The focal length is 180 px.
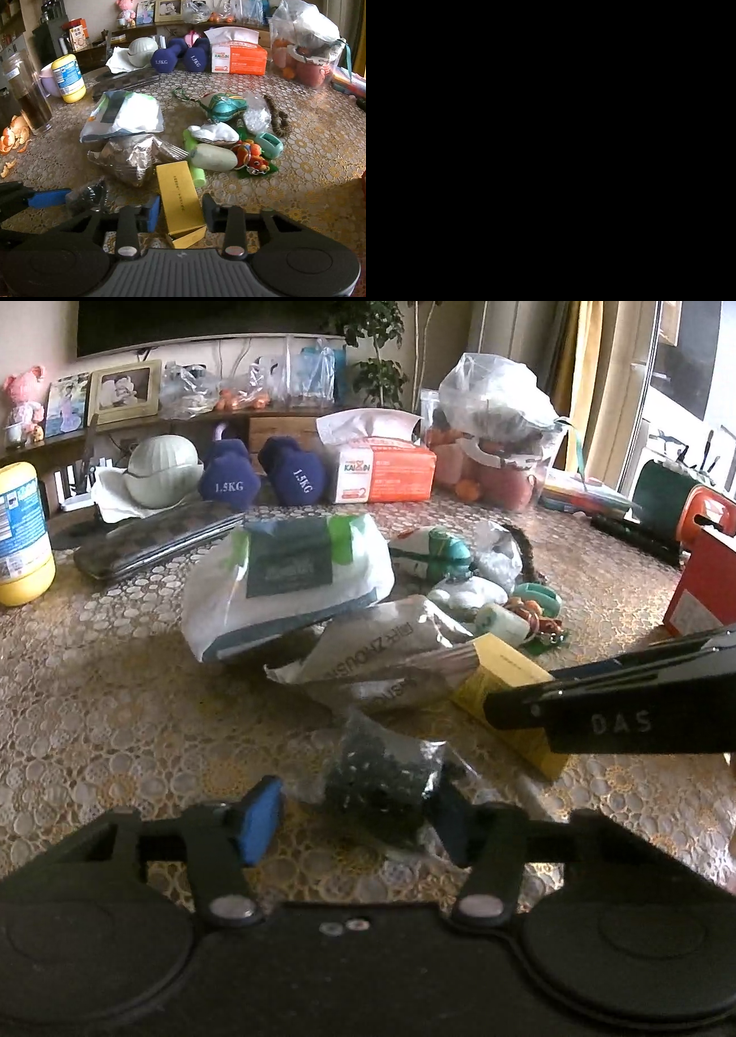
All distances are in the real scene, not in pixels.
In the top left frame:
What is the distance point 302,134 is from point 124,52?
49.9cm

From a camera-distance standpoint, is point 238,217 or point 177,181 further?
point 177,181

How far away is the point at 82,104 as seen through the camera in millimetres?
349

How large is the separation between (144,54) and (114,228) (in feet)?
1.46

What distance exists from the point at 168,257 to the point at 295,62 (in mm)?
470

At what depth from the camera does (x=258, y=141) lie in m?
0.21

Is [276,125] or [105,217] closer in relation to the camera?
[105,217]

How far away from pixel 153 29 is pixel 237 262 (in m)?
1.92

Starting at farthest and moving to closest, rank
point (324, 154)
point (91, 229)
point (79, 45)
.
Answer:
1. point (79, 45)
2. point (324, 154)
3. point (91, 229)

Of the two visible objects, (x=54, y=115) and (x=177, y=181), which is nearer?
(x=177, y=181)

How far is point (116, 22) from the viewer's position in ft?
5.34

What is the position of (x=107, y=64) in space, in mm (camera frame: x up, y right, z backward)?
(213, -188, -398)

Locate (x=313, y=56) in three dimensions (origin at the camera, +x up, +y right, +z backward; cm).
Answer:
(21.6, 30.3, -30.5)

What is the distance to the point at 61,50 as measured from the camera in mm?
1730

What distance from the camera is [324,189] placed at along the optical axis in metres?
0.17

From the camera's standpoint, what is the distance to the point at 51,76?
1.062 feet

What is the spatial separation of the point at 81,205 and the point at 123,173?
0.06m

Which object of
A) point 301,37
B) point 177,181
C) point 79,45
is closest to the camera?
point 177,181

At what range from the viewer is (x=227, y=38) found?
0.36 m

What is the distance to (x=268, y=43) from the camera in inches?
47.71

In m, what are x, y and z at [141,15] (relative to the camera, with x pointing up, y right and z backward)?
(1.421, -0.432, -1.525)

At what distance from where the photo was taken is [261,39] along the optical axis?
1.21 metres

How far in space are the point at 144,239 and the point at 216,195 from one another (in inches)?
3.30
